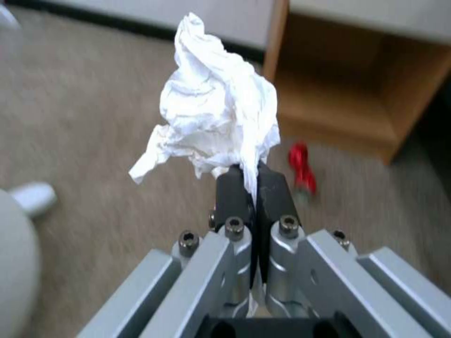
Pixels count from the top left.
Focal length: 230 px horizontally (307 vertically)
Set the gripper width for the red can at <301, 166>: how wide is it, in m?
approx. 0.046 metres
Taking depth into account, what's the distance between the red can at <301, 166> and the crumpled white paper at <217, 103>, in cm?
approx. 50.2 centimetres
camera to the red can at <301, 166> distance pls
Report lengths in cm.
approx. 58.5 centimetres
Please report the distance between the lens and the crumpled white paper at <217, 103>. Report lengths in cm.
approx. 12.3 centimetres
